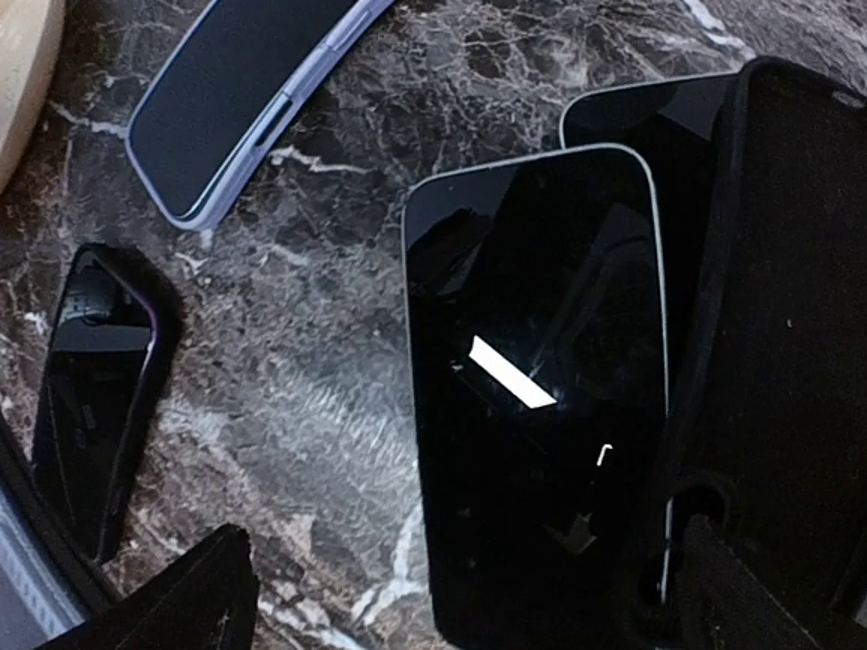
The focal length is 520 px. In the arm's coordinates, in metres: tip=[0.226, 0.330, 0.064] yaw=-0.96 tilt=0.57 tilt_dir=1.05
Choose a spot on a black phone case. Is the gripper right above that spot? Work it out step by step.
Black phone case: pixel (804, 380)
Where the gripper would land: (505, 504)
Gap right in the image ≈ 0.078 m
Gap up in the image ≈ 0.032 m
Image right, in the arm's axes = (cos(yaw), sin(yaw)) = (cos(-0.96), sin(-0.96)) = (0.574, -0.819)
Image up, in the arm's axes = (-sin(yaw), cos(yaw)) = (0.819, 0.574)
Move = gap right * image right + gap up * image up = 0.078 * (0.574, -0.819) + 0.032 * (0.819, 0.574) = (0.071, -0.046) m
New position = tip + move = (0.226, 0.330) + (0.071, -0.046) = (0.297, 0.284) m
Distance to move = sqrt(0.071^2 + (-0.046)^2) = 0.085 m
Lined up (within 0.02 m)? 0.085 >= 0.02, so no
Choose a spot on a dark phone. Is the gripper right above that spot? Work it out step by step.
Dark phone: pixel (114, 328)
Where the gripper would land: (505, 504)
Gap right in the image ≈ -0.161 m
Gap up in the image ≈ 0.046 m
Image right, in the arm's axes = (cos(yaw), sin(yaw)) = (cos(-0.96), sin(-0.96)) = (0.574, -0.819)
Image up, in the arm's axes = (-sin(yaw), cos(yaw)) = (0.819, 0.574)
Move = gap right * image right + gap up * image up = -0.161 * (0.574, -0.819) + 0.046 * (0.819, 0.574) = (-0.055, 0.158) m
New position = tip + move = (0.226, 0.330) + (-0.055, 0.158) = (0.171, 0.488) m
Distance to move = sqrt((-0.055)^2 + 0.158^2) = 0.167 m
Lined up (within 0.02 m)? 0.167 >= 0.02, so no
